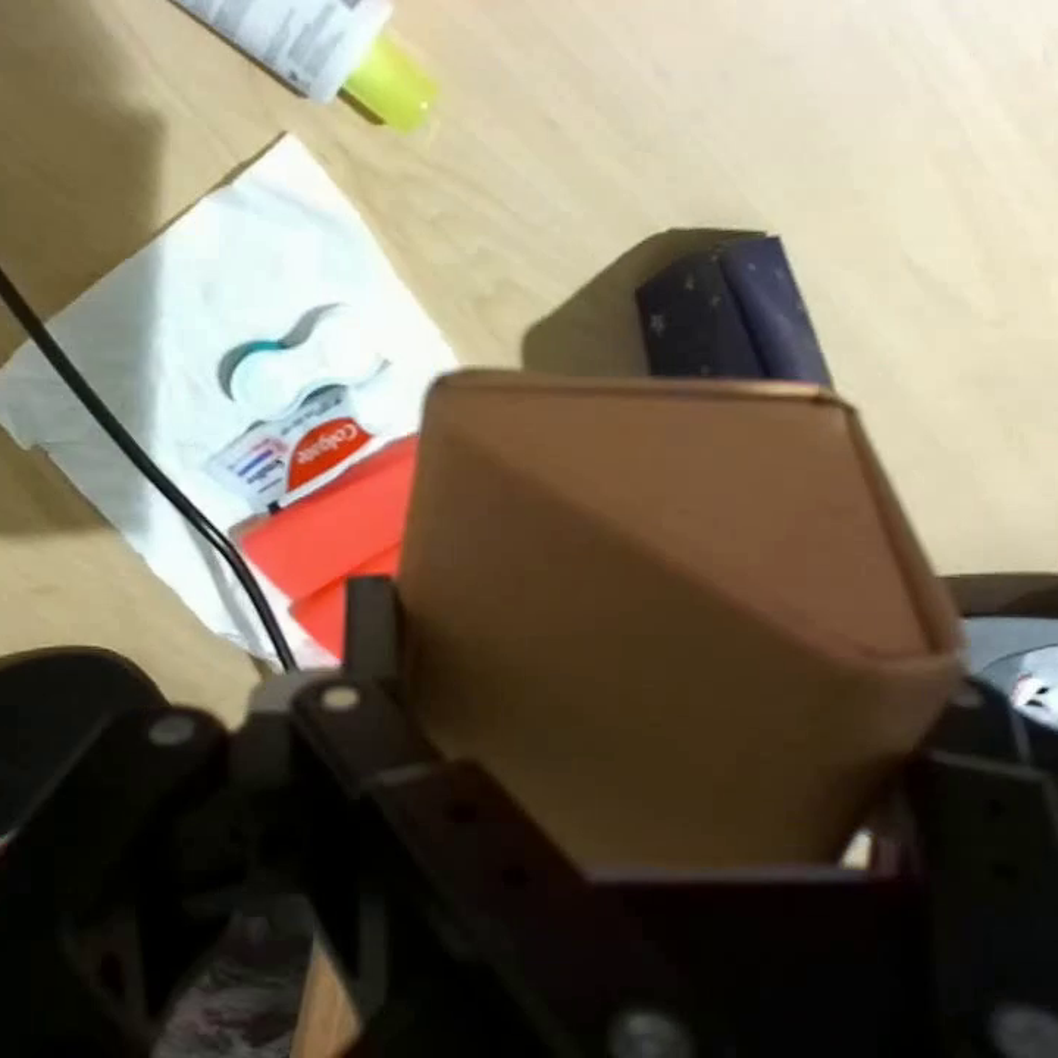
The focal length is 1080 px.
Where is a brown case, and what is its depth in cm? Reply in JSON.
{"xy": [681, 622], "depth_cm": 11.9}
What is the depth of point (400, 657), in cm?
14.2
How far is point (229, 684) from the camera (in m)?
0.554
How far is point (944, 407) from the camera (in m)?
0.463
